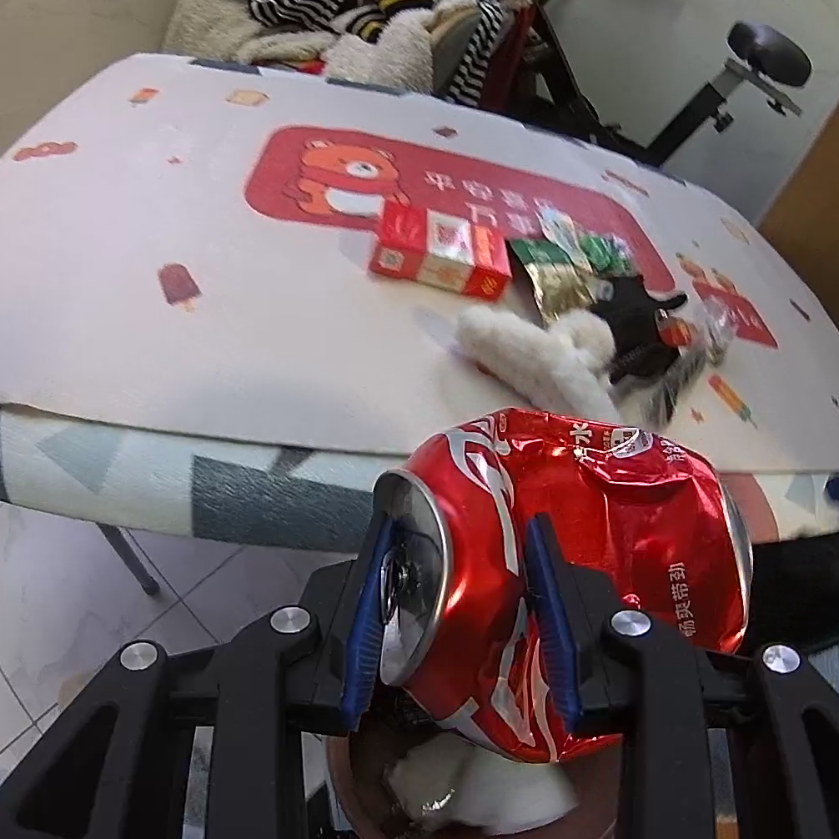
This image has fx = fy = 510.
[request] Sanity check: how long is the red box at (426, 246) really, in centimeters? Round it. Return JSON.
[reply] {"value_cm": 9}
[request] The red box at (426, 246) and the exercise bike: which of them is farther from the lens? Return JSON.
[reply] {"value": "exercise bike"}
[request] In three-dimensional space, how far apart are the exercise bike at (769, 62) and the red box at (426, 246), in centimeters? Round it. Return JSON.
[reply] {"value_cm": 100}
